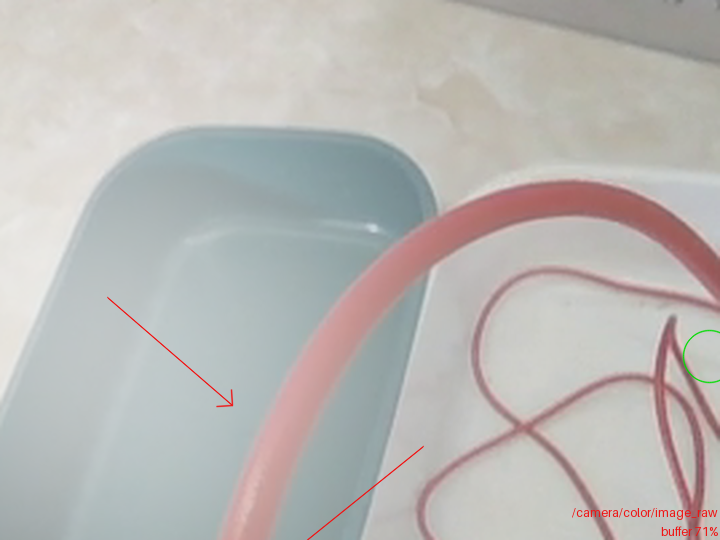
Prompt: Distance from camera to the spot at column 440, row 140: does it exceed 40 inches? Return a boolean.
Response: False

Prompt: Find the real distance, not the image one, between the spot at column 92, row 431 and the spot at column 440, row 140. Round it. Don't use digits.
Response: Nine inches.

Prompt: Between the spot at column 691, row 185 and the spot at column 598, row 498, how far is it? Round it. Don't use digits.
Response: Five inches.

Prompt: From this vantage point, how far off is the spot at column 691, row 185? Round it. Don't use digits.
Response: Sixteen inches.

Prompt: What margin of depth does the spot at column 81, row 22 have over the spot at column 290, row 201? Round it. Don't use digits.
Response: Five inches.

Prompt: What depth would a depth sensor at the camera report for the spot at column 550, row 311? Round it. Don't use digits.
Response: Eighteen inches.

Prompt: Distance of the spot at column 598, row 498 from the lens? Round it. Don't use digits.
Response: Seventeen inches.

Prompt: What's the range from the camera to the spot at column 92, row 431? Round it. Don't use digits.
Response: Nineteen inches.

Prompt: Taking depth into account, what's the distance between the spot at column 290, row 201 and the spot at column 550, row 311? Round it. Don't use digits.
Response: Five inches.

